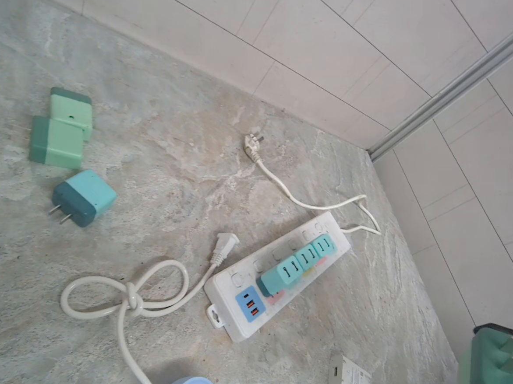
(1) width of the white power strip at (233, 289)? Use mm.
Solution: 76 mm or so.
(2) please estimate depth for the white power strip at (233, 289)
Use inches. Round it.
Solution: It's 14 in away.
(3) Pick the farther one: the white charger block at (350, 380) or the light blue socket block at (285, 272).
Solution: That would be the white charger block.
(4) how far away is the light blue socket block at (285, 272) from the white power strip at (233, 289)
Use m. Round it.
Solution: Estimated: 0.06 m.
